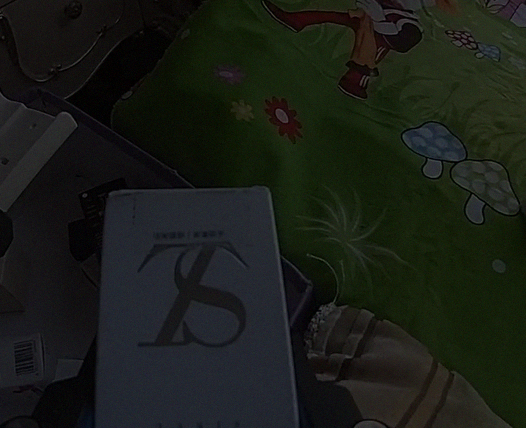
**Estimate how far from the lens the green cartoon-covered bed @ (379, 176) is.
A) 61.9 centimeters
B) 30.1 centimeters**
B

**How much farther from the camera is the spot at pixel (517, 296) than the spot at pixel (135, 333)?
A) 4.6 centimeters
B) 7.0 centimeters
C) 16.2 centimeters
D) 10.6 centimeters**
C

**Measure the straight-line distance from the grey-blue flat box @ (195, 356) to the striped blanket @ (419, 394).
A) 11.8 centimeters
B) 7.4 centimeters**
A

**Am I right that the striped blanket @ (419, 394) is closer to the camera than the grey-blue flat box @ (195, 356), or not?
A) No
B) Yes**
A

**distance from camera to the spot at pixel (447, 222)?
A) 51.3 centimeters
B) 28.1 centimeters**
B

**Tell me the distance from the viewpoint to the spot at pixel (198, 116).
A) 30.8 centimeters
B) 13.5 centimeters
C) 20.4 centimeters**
A

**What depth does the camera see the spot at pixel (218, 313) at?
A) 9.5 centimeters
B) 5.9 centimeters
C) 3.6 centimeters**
A

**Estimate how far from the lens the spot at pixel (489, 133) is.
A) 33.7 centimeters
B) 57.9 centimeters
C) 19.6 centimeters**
A

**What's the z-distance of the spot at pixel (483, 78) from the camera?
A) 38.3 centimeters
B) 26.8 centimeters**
A

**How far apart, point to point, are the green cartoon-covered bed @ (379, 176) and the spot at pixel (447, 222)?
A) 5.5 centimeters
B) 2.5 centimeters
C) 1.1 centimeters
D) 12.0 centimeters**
A

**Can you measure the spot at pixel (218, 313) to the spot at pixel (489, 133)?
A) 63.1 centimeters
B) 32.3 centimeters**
B

